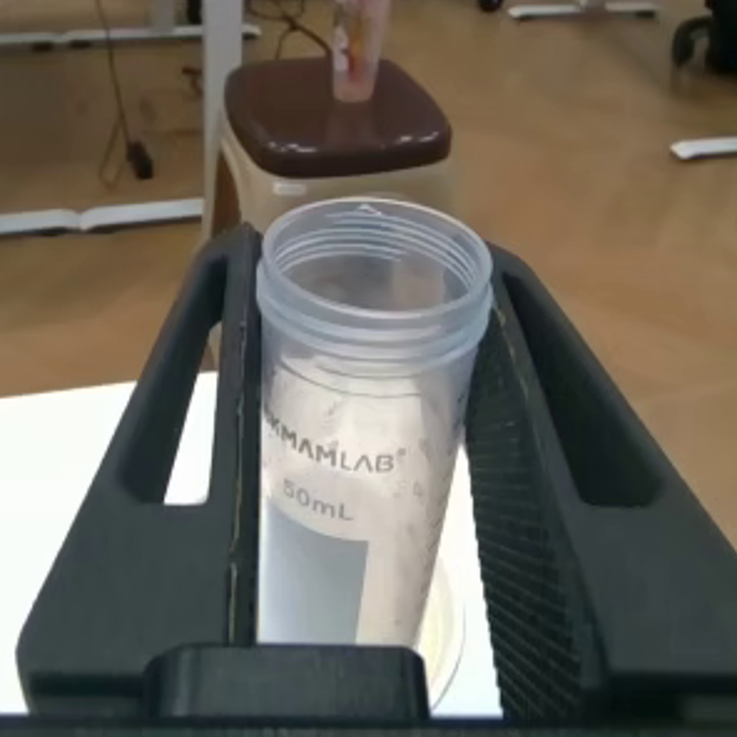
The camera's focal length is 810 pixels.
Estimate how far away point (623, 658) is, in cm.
9.5
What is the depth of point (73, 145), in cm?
191.7
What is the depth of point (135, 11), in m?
2.565
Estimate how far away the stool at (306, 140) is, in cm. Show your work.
Real span: about 30.9 cm
Edges: (222, 148), (448, 127)
Span in the image = sqrt((448 - 222)^2 + (148 - 127)^2) = 227 px
Distance = focal length * real span / span in the image = 810 * 30.9 / 227 = 110.3 cm
